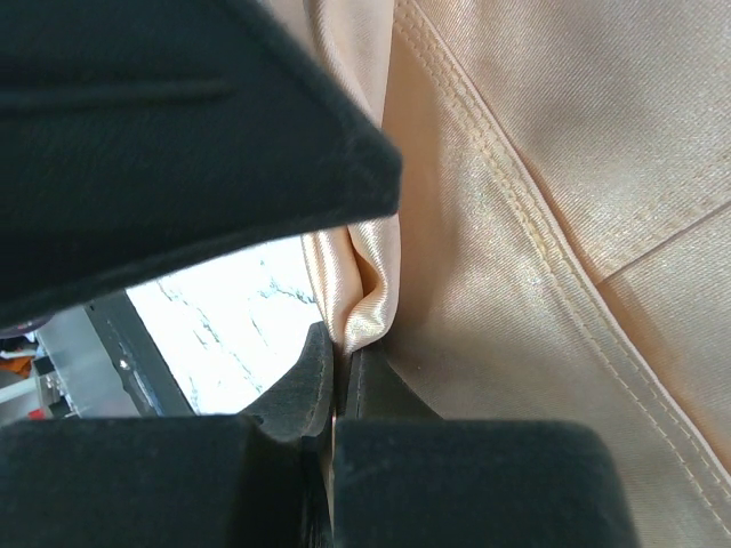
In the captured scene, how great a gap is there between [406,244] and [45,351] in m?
0.853

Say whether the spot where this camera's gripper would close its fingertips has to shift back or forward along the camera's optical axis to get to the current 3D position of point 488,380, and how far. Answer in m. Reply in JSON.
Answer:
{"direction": "back", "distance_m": 0.022}

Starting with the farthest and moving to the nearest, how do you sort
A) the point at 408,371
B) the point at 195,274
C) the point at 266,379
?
1. the point at 195,274
2. the point at 266,379
3. the point at 408,371

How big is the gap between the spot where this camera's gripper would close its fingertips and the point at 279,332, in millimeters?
61

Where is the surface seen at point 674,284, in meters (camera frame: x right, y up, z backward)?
(0.060, -0.002, -0.087)

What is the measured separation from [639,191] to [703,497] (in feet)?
0.223

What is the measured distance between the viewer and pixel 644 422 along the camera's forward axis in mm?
100

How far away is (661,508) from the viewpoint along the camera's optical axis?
0.103m

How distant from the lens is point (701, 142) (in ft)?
0.254

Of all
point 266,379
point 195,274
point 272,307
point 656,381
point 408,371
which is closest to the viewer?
point 656,381

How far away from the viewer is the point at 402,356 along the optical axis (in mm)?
147

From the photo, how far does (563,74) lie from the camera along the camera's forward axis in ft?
0.293

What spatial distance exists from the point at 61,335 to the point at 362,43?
2.160 feet

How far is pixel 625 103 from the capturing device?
84 millimetres

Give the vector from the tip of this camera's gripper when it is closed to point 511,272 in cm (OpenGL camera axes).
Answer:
(4.1, 2.1, 3.8)

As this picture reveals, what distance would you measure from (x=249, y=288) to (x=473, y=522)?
18.7 centimetres

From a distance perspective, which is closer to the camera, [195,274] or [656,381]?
[656,381]

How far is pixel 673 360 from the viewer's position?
0.300ft

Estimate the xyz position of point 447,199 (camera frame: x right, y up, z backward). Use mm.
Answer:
(21, 20, -117)

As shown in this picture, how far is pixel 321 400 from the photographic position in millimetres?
86

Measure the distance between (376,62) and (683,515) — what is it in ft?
0.421

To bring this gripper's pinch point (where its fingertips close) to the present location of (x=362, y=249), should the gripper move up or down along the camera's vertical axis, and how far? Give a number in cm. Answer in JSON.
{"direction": "up", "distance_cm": 2.6}

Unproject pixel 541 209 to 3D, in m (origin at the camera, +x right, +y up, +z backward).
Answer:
(0.039, 0.015, -0.101)

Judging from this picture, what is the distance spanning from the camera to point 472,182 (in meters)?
0.111

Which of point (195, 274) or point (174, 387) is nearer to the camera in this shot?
point (195, 274)

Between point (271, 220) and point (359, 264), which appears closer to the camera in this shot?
point (271, 220)

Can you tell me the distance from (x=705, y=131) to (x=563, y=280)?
3.9 centimetres
